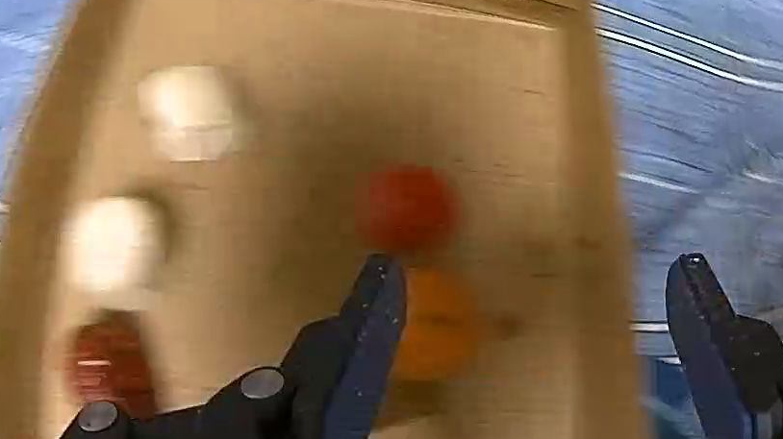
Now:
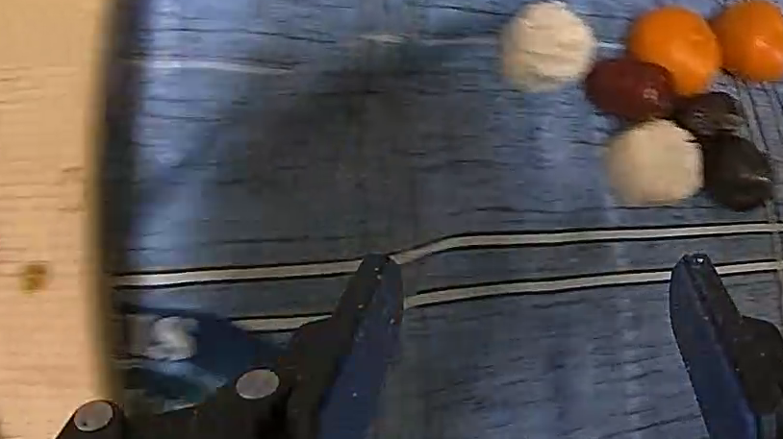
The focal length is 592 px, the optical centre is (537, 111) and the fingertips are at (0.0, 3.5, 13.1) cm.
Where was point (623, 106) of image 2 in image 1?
out of view
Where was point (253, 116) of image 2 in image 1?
[673, 220]
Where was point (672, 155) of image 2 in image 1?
out of view
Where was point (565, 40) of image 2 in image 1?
out of view
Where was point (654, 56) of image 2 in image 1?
out of view
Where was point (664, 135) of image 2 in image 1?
out of view
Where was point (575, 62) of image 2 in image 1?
out of view
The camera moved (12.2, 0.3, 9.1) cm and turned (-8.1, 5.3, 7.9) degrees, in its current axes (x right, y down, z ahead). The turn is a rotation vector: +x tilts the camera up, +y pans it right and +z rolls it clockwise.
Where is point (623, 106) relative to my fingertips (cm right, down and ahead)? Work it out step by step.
In image 1: out of view, so can't triangulate
Depth ≈ 19.0 cm
Right of the camera = (x - centre x) · depth / focal length = (623 - 537) · 19.0 / 592 = 2.8 cm
Down from the camera = (y - centre y) · depth / focal length = (106 - 111) · 19.0 / 592 = -0.2 cm
From the fingertips = (right, down, depth) - fingertips = (2.8, -0.2, 19.0) - (0.0, 3.5, 13.1) = (2.8, -3.7, 5.9) cm
Would the fingertips close on that exact spot? no
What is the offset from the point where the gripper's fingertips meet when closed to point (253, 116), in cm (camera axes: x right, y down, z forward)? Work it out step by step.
In image 1: (673, 220)
Lens distortion: too large to triangulate
Depth ≈ 16.1 cm
Right of the camera ≈ -8.4 cm
Down from the camera ≈ 0.1 cm
From the fingertips = (right, down, depth) - fingertips = (-8.4, 0.1, 16.1) - (0.0, 3.5, 13.1) = (-8.4, -3.4, 3.0) cm
Would the fingertips close on that exact spot? no
